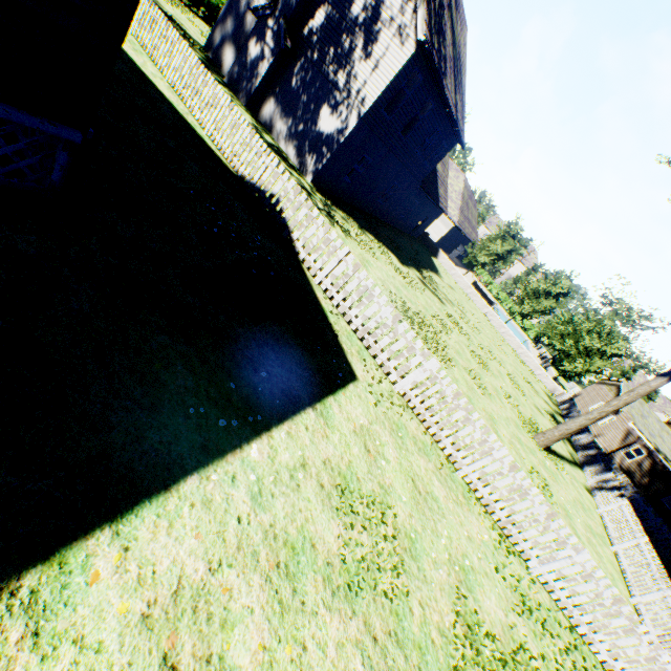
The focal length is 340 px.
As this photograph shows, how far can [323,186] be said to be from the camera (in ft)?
55.7

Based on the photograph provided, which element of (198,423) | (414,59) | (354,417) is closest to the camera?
(198,423)

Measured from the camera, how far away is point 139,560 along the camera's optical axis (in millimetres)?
2875

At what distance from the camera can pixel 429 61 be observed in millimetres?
13633

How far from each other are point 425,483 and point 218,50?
73.4ft

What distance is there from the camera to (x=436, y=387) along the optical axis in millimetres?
7945

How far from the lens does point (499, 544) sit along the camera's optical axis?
725 cm

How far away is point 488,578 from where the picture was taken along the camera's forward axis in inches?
246

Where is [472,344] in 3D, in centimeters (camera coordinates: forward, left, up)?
(1936, -789, -51)

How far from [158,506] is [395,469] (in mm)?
4311

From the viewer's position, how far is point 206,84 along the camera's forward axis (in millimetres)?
10062

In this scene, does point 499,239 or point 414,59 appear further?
point 499,239

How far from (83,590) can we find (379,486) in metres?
4.16

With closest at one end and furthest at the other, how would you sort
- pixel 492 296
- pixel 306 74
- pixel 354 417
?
1. pixel 354 417
2. pixel 306 74
3. pixel 492 296

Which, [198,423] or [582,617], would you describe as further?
[582,617]

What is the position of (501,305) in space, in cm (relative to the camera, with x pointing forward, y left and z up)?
(6100, -3021, 543)

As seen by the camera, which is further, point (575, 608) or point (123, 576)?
point (575, 608)

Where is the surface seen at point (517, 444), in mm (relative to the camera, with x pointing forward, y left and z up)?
(13102, -7104, -4238)

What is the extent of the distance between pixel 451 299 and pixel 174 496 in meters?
23.8

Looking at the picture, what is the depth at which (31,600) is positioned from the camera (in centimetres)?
233

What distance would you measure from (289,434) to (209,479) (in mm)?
1470

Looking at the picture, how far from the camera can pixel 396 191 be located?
73.5 feet

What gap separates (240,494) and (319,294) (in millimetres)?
5830
